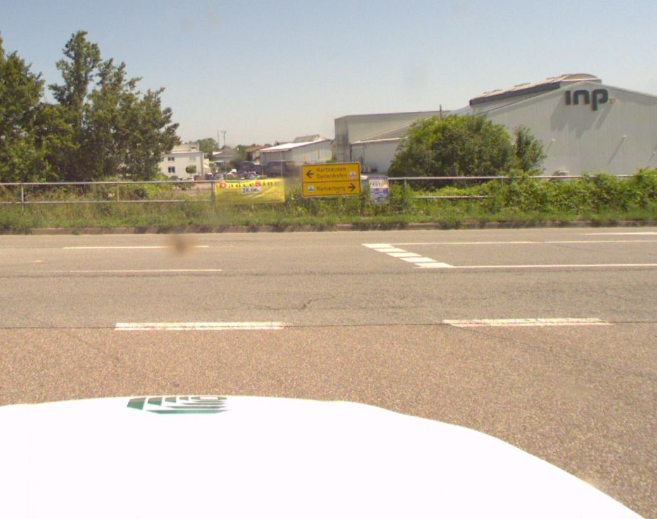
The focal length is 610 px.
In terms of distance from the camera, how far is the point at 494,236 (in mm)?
15027

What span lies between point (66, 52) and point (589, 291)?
1878cm

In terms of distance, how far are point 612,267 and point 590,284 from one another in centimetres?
185

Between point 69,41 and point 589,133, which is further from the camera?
point 589,133

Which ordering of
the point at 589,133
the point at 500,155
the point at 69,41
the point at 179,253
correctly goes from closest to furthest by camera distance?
1. the point at 179,253
2. the point at 69,41
3. the point at 500,155
4. the point at 589,133

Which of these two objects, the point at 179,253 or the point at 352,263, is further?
the point at 179,253

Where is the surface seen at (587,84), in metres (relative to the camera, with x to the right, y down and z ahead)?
(20.46, -14.65, 56.52)

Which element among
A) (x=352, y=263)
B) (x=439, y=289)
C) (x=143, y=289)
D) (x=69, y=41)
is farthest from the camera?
(x=69, y=41)

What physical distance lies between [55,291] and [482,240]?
31.2 ft

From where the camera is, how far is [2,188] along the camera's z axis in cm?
1932

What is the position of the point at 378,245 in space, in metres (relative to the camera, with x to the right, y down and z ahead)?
(0.82, -0.30, 12.82)

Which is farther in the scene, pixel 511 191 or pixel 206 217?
pixel 511 191

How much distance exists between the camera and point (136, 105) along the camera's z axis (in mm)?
20357

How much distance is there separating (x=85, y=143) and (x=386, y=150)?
1676 inches

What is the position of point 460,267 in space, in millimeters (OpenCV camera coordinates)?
(1789, 57, 10073)

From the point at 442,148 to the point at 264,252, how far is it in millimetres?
22315

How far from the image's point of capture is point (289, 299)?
7.28m

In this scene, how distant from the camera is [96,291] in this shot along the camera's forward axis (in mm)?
7247

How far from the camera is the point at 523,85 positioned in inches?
2594

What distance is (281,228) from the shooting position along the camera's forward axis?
16.3m

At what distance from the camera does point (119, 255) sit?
10751mm

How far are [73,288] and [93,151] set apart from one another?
45.7ft

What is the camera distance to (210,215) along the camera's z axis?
1831cm
